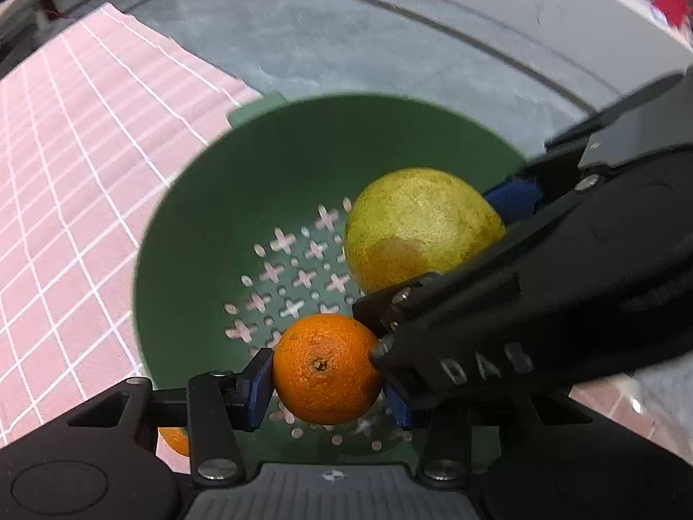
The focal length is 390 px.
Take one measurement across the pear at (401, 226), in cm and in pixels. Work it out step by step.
Real size: about 5.8 cm
Edges: (343, 243), (489, 202)
Size in pixels = sqrt((489 - 343)^2 + (243 - 202)^2) = 152 px
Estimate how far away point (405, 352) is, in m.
0.078
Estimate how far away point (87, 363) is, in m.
0.211
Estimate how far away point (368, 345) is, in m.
0.126
